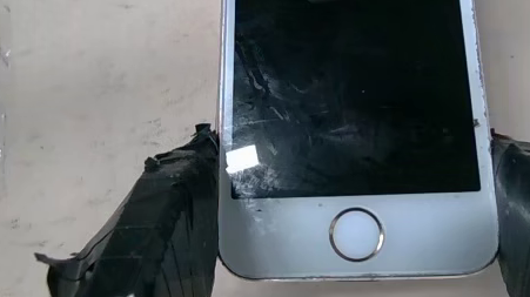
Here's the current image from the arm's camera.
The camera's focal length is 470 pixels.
### Sweeping upward from the bottom border of the picture, would the home button at (356, 234) be reached before the white smartphone?
yes

### Of the right or left border of the picture, which does the white smartphone sit nearer to?
right

### To shove the home button at (356, 234) toward the middle of the image, which side of it do you press on, right or left?
right

